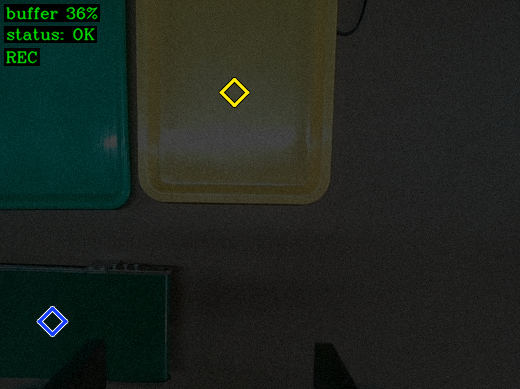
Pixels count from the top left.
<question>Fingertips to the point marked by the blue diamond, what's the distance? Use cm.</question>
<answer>About 39.1cm.</answer>
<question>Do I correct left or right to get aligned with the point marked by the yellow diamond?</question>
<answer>Right, I think.</answer>
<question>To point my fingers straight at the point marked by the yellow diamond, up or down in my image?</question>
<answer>It has to go up to point at the point marked by the yellow diamond.</answer>
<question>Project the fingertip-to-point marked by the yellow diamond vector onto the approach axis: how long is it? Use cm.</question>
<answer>Around 36.2cm forward.</answer>
